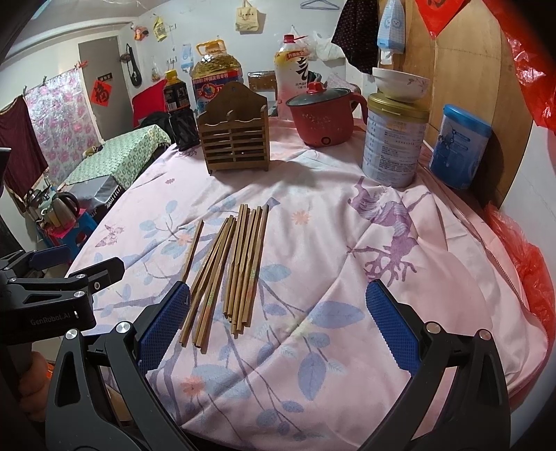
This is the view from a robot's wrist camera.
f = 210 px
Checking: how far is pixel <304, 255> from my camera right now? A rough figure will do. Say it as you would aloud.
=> two hundred ninety-four millimetres
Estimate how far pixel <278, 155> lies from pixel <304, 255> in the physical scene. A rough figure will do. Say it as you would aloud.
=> three hundred fourteen millimetres
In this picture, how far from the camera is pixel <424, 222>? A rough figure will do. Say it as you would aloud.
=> two hundred ninety-four millimetres
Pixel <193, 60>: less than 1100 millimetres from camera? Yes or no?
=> no
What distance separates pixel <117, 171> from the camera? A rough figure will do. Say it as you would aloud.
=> one thousand two hundred eighty-seven millimetres
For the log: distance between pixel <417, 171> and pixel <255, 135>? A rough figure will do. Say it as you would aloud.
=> three hundred sixty-four millimetres
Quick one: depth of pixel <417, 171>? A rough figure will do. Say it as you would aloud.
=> three hundred ninety-six millimetres
